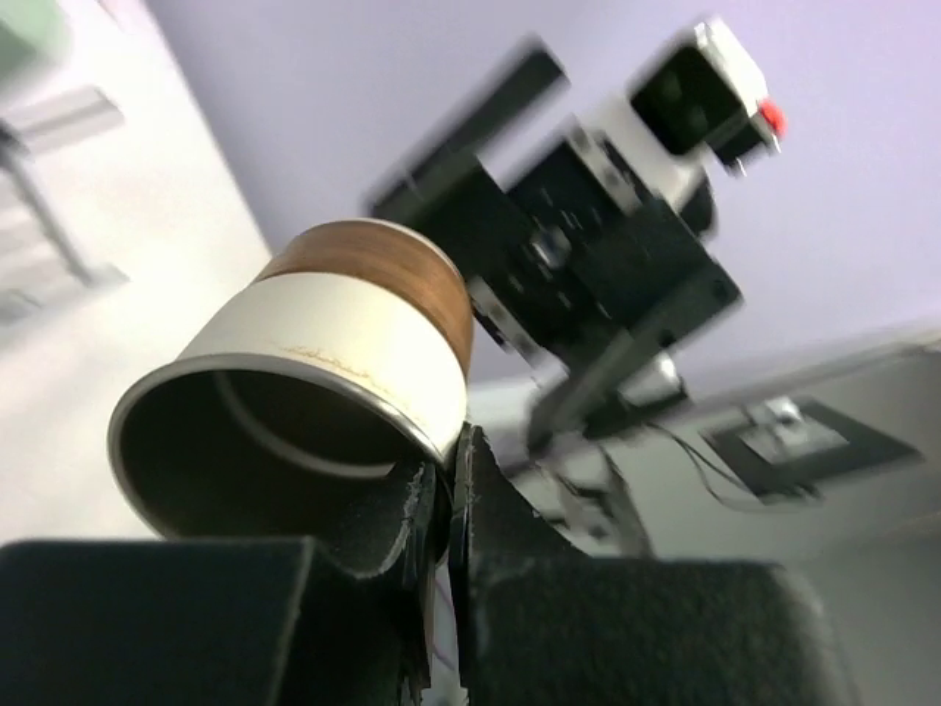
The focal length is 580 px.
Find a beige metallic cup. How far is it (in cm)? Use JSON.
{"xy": [325, 375], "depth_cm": 11.2}
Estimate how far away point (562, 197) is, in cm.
26.7
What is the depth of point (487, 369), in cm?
89.4
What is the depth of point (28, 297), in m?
0.39
